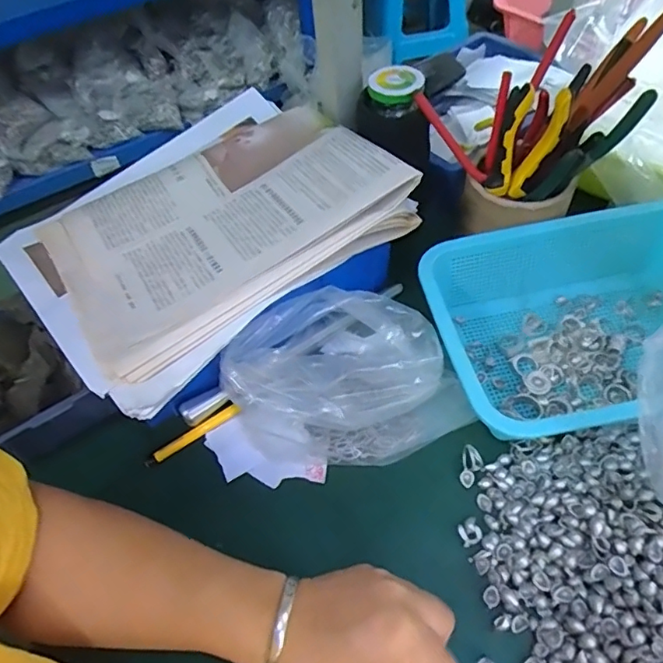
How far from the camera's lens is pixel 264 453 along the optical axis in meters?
0.436

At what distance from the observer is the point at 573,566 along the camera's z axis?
0.356m

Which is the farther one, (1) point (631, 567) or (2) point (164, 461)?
(2) point (164, 461)

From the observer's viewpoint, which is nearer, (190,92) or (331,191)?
(331,191)

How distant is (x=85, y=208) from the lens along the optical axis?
0.502m

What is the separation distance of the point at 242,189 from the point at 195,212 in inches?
1.88

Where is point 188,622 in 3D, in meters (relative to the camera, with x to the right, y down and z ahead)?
(-0.082, 0.167, 0.304)

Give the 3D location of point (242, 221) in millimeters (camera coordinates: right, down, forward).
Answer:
(-76, -94, 449)

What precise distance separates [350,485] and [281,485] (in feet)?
0.184

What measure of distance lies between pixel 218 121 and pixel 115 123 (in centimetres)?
191.9

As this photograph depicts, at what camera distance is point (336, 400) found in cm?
42.0

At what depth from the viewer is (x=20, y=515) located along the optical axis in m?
0.286

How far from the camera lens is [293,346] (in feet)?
1.563

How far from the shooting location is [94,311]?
0.423 m

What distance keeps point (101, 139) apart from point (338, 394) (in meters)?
2.296

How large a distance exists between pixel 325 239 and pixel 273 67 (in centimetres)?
174.8

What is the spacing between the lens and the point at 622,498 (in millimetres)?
358

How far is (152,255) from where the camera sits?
448mm

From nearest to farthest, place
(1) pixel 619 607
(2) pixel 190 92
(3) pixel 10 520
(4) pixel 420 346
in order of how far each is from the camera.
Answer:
1. (3) pixel 10 520
2. (1) pixel 619 607
3. (4) pixel 420 346
4. (2) pixel 190 92

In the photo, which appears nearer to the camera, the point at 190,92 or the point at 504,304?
the point at 504,304

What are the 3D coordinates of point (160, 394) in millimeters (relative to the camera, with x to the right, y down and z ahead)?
(-121, 45, 374)

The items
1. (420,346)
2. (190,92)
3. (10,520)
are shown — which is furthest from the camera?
(190,92)

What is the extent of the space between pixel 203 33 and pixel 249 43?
0.190m
